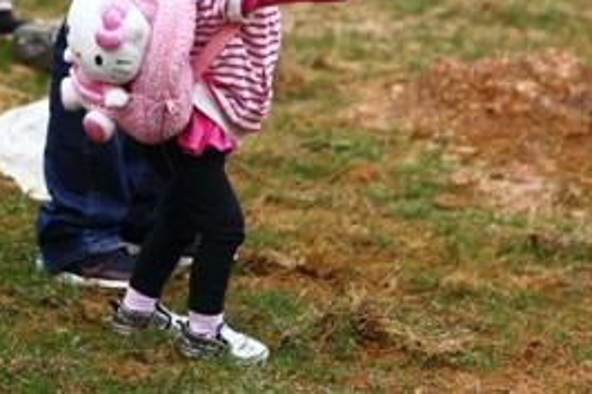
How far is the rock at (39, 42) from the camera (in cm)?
803.9
